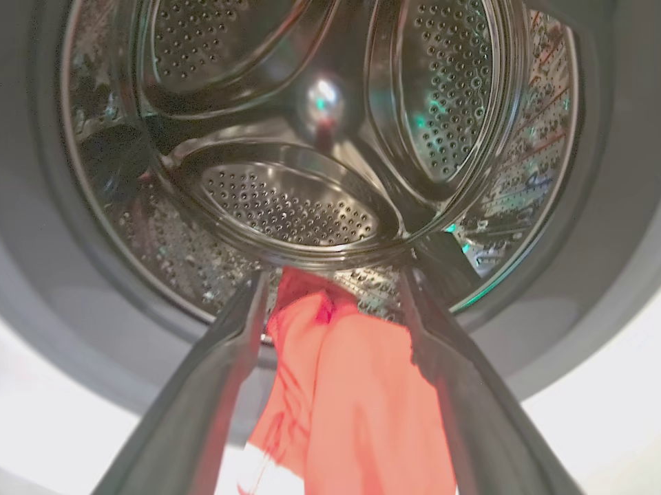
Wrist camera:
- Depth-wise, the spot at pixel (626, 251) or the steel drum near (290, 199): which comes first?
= spot at pixel (626, 251)
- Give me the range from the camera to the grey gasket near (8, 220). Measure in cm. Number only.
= 15.1
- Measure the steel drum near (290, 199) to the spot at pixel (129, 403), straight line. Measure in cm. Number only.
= 39.1
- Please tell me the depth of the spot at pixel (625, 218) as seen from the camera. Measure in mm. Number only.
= 150
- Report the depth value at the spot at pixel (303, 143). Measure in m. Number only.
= 0.516
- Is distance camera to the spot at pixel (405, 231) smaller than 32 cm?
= no
